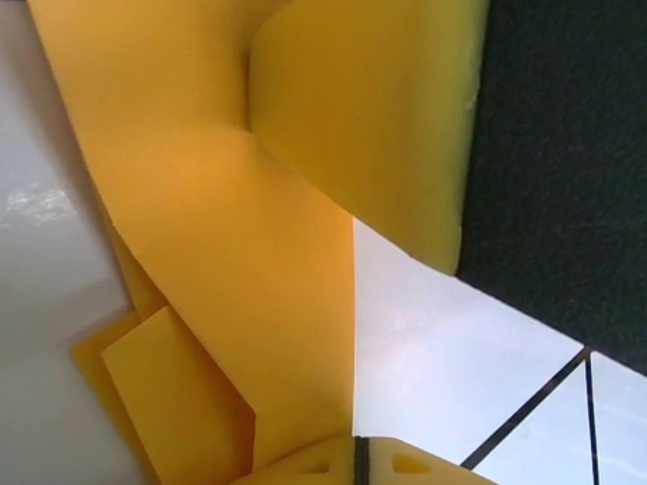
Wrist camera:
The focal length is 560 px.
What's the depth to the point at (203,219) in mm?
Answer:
I'd estimate 75 millimeters.
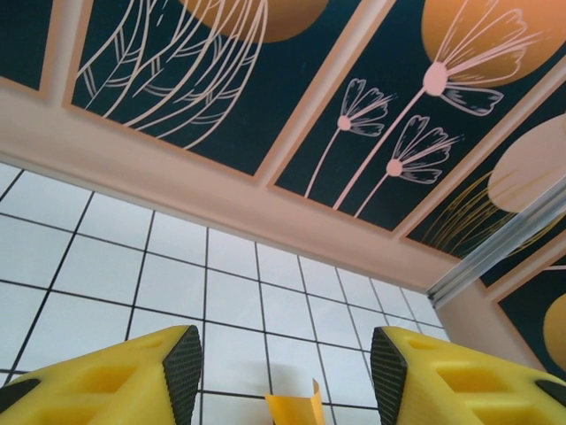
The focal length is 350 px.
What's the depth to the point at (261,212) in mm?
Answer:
I'd estimate 694 millimeters.
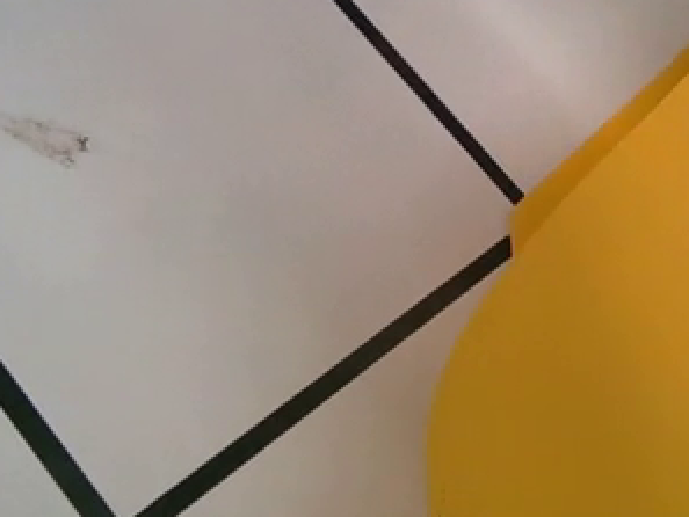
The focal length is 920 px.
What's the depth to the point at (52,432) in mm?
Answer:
I'd estimate 144 millimeters.
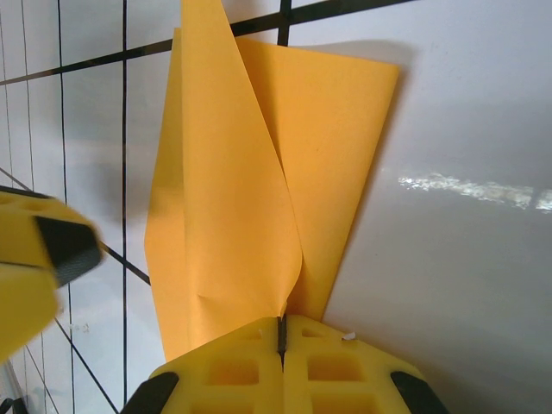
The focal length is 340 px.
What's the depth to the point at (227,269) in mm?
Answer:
I'd estimate 99 millimeters.
